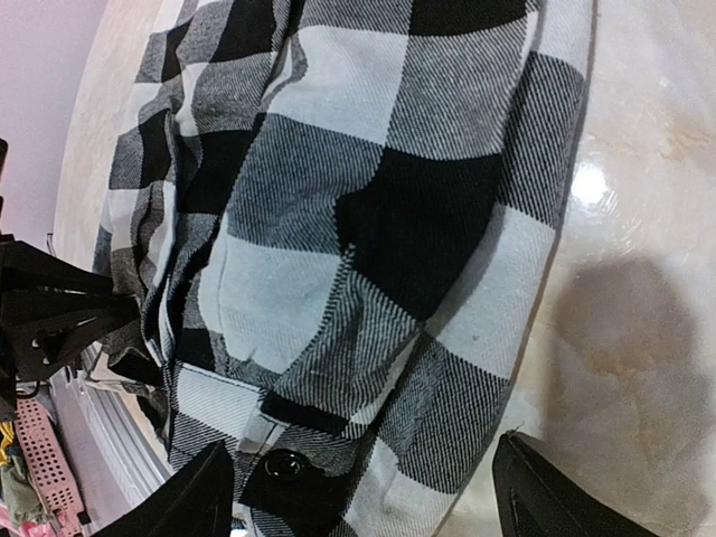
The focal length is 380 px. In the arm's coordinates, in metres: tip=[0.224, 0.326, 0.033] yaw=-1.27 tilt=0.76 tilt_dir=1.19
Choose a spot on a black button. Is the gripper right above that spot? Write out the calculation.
Black button: at (284, 464)
Going straight down, the gripper lands at: (382, 452)
Error right in the image ≈ -0.024 m
Error up in the image ≈ -0.005 m
Image right, in the arm's axes = (cos(yaw), sin(yaw)) = (cos(-1.27), sin(-1.27)) = (0.296, -0.955)
Image up, in the arm's axes = (-sin(yaw), cos(yaw)) = (0.955, 0.296)
Move = error right × image right + error up × image up = -0.024 × (0.296, -0.955) + (-0.005) × (0.955, 0.296) = (-0.012, 0.021) m
New position = tip + move = (0.224, 0.326) + (-0.012, 0.021) = (0.212, 0.347) m
Distance to move = √((-0.012)² + 0.021²) = 0.024 m
Lined up (within 0.02 m)? 0.024 ≥ 0.02, so no
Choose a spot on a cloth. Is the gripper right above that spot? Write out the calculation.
Cloth: at (331, 218)
Going straight down, the gripper lands at: (382, 452)
Error right in the image ≈ -0.001 m
Error up in the image ≈ 0.063 m
Image right, in the arm's axes = (cos(yaw), sin(yaw)) = (cos(-1.27), sin(-1.27)) = (0.296, -0.955)
Image up, in the arm's axes = (-sin(yaw), cos(yaw)) = (0.955, 0.296)
Move = error right × image right + error up × image up = -0.001 × (0.296, -0.955) + 0.063 × (0.955, 0.296) = (0.060, 0.020) m
New position = tip + move = (0.224, 0.326) + (0.060, 0.020) = (0.284, 0.346) m
Distance to move = √(0.060² + 0.020²) = 0.063 m
Lined up (within 0.02 m)? 0.063 ≥ 0.02, so no
